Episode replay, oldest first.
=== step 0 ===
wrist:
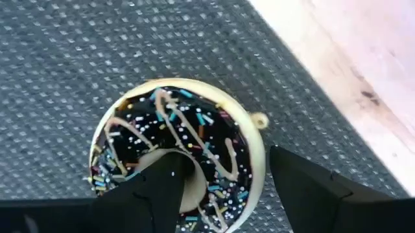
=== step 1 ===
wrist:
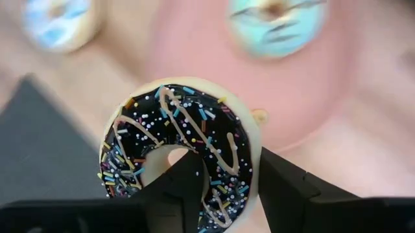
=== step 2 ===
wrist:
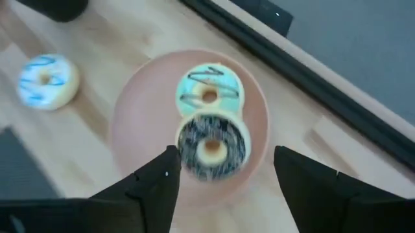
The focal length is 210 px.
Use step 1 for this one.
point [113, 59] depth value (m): 0.246
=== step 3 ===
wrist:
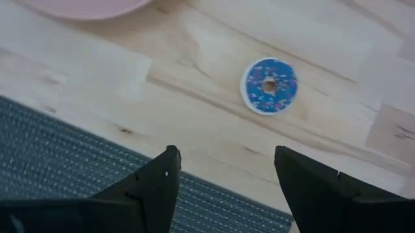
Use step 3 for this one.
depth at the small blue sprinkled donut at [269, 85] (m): 0.179
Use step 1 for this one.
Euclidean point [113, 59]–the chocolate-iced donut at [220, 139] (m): 0.215
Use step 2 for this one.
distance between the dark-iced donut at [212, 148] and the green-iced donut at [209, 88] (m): 0.070
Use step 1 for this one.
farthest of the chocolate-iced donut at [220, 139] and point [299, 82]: point [299, 82]
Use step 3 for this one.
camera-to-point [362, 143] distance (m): 0.197
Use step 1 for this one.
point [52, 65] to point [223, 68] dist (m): 0.219
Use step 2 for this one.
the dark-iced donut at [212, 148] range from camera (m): 0.208
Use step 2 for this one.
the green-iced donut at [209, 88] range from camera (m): 0.238
